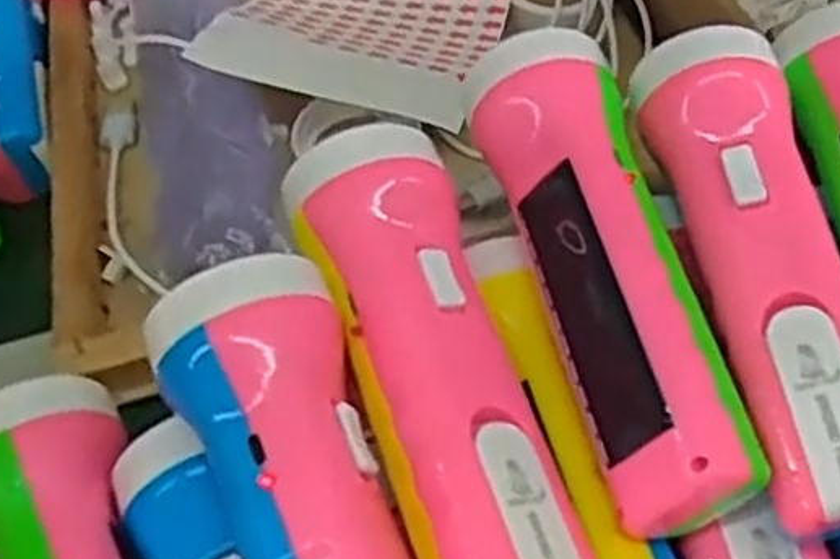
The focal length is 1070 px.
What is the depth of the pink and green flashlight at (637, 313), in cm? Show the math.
Edges: (517, 35), (706, 525)
True span ≈ 16.4 cm
Span in the image = √((706 − 517)² + (525 − 35)²) = 525 px
Distance from the camera = focal length × true span / span in the image = 1070 × 16.4 / 525 = 33.4 cm
